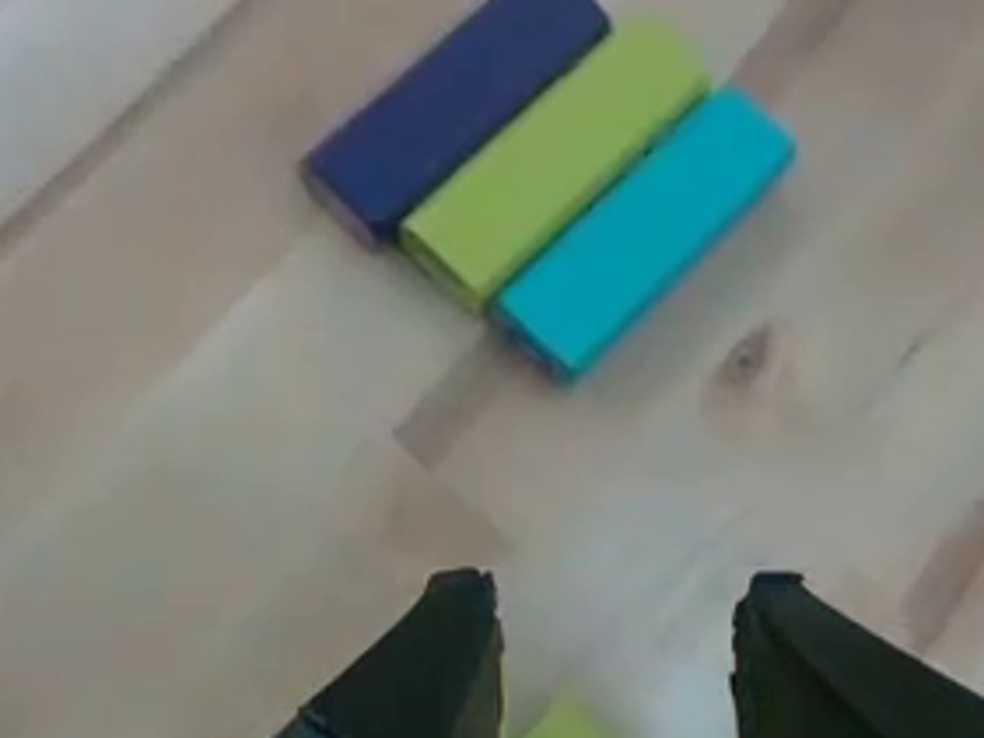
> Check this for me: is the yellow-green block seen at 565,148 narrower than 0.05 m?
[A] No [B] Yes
B
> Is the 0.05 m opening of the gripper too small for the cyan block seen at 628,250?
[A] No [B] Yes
A
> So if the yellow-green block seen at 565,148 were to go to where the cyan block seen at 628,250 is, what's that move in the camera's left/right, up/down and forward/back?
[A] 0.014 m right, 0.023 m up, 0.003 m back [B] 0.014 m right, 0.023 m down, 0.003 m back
B
